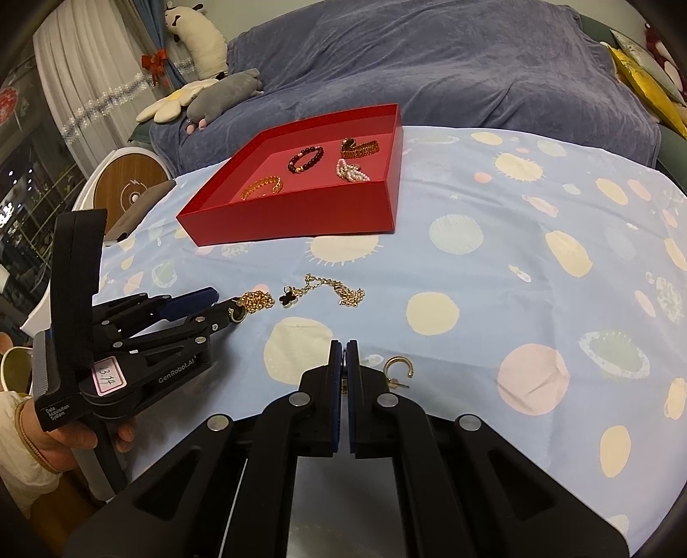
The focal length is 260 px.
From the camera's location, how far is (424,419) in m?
0.07

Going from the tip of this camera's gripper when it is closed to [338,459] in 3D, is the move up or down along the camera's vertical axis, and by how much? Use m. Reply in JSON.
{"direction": "down", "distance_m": 0.062}

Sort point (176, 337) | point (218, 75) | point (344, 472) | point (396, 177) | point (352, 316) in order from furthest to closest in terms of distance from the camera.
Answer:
point (218, 75) → point (396, 177) → point (352, 316) → point (176, 337) → point (344, 472)

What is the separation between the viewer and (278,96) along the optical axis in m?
0.89

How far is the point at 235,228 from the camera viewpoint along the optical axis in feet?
0.83

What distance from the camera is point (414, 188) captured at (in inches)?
9.93

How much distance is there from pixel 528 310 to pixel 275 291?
0.19 m

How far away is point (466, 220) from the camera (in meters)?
0.21

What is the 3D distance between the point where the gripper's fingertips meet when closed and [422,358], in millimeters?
49

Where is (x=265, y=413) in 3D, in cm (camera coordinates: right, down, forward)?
(-2.4, 4.1, 7.0)

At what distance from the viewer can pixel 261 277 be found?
0.23 m

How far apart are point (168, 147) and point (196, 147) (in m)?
0.22

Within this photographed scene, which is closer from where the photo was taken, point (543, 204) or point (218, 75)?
point (543, 204)

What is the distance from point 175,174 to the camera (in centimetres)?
107.2

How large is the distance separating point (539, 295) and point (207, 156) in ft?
4.09

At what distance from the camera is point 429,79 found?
617 mm

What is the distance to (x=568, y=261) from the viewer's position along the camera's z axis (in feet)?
0.50

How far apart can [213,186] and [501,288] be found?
1.145 ft

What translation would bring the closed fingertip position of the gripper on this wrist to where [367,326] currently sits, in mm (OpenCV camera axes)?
(14, -5, 40)

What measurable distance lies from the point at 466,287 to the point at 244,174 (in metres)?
0.35

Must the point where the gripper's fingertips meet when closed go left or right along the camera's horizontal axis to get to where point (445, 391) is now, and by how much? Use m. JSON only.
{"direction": "right", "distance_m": 0.055}

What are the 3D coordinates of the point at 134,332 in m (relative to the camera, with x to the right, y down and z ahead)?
(-0.161, 0.042, 0.153)

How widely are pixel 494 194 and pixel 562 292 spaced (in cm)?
12.2

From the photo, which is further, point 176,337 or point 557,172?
point 557,172

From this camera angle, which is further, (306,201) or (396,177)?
(396,177)

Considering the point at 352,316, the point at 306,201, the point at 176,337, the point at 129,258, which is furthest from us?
the point at 129,258

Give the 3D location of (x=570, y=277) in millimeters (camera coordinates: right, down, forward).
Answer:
(170, -1, 144)
